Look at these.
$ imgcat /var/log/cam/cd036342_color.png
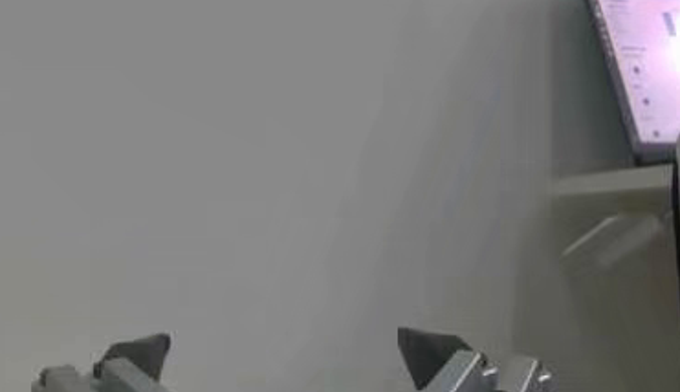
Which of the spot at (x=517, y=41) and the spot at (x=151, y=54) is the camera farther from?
the spot at (x=517, y=41)
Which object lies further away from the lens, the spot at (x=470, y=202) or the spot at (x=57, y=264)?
the spot at (x=470, y=202)
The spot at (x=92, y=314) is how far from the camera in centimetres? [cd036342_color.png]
approx. 52.6 cm
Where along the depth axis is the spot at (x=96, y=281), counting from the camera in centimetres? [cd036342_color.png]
approx. 52.9 cm
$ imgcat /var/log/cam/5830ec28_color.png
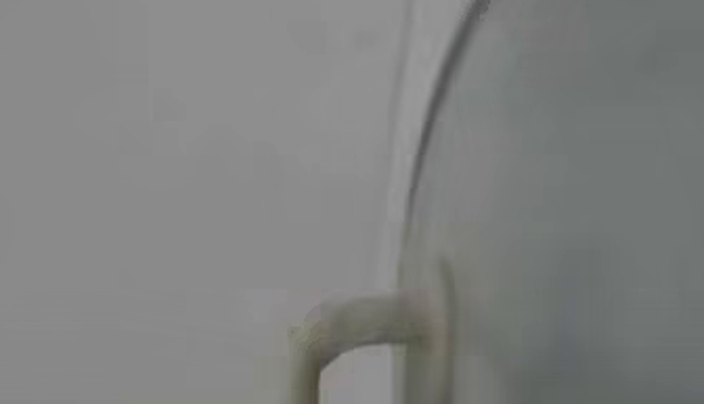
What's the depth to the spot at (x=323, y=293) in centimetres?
approx. 50.1 cm
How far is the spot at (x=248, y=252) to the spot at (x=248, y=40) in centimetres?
approx. 14.4 cm
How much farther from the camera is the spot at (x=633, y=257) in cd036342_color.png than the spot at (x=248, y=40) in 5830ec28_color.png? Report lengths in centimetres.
22.2 cm
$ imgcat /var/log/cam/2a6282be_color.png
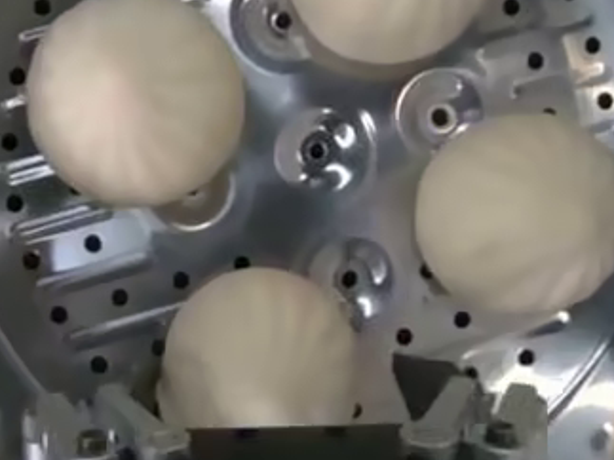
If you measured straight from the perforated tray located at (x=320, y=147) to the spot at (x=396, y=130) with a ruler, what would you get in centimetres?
approx. 3.1 cm
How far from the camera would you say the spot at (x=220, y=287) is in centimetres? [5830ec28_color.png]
approx. 48.3 cm
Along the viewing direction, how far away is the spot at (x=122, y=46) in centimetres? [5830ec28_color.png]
approx. 45.2 cm
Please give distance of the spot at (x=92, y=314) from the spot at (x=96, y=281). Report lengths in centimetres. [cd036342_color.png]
approx. 3.0 cm
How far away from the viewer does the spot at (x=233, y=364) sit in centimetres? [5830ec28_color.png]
approx. 49.1 cm
